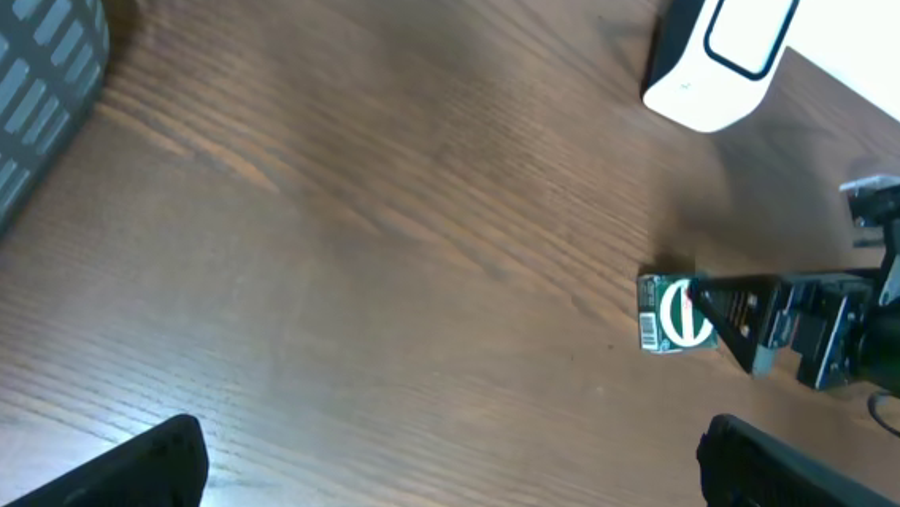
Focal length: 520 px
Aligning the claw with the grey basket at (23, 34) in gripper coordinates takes 6.6 inches to the left and 2.6 inches up.
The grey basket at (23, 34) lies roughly 9.2 inches from the fingertips.
